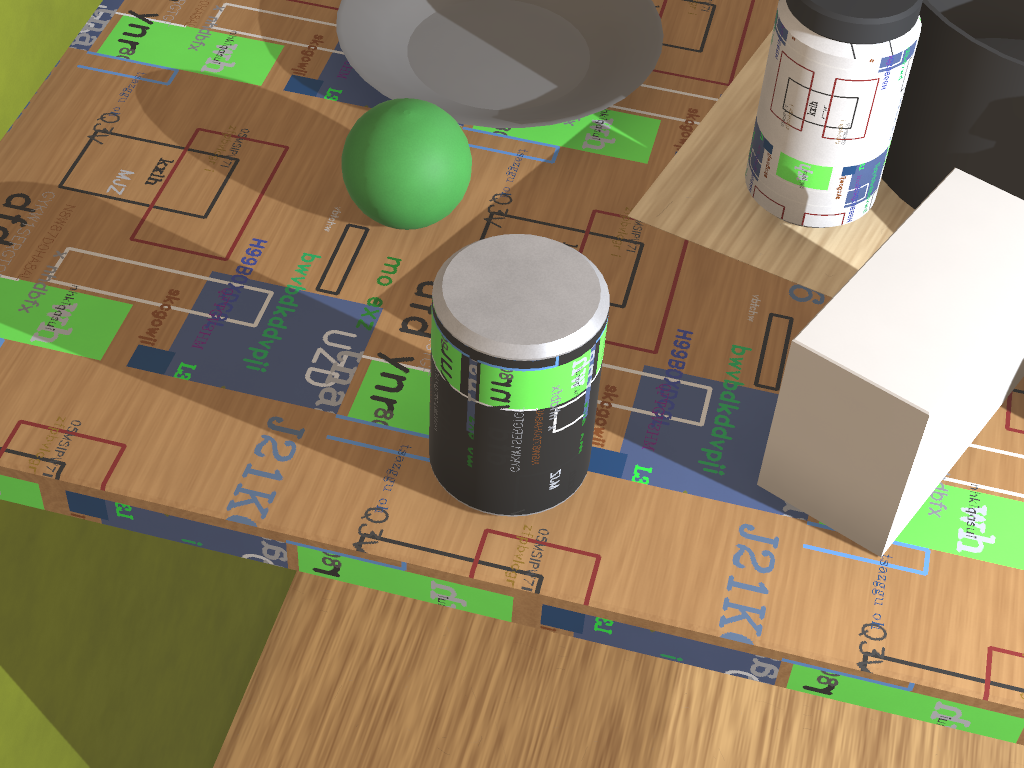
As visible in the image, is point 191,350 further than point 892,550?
Yes

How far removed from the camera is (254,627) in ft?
5.55

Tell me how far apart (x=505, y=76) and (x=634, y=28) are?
82mm

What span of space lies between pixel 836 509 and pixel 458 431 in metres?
0.17

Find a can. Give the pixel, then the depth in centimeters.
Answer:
[515,372], 69.7 centimeters

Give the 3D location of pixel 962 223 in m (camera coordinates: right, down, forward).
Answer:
(0.203, -0.072, 0.773)

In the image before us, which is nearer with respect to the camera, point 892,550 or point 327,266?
point 892,550

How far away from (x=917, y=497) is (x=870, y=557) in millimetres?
34

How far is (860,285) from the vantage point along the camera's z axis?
2.437 feet

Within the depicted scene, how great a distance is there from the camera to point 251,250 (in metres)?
0.88

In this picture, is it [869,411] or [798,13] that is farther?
[798,13]

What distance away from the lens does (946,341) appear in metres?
0.72

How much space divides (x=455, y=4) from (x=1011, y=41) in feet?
1.09

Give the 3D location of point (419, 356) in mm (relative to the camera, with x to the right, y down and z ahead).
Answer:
(-45, -13, 835)

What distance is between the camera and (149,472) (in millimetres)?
778

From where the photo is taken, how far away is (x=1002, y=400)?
2.712ft

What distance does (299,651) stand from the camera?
5.728ft

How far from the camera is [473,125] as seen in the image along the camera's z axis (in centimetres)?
91.9

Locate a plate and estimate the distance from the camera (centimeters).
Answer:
(503, 55), 99.5 centimeters
